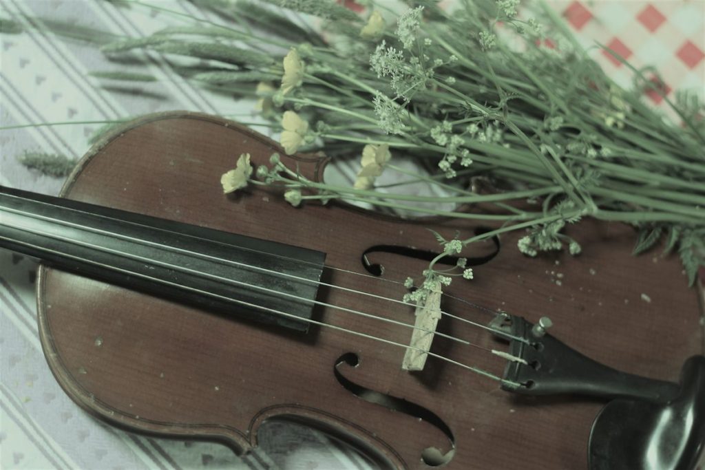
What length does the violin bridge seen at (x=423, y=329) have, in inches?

1.6 inches.

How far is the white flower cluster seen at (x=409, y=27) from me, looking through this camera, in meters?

0.399 meters.

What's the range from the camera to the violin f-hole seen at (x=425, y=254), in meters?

0.454 meters.

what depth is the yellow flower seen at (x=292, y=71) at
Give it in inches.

17.2 inches.

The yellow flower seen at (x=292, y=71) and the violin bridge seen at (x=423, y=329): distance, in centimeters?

13.3 centimeters.

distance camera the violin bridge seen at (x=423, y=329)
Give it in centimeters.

42.8 centimeters.

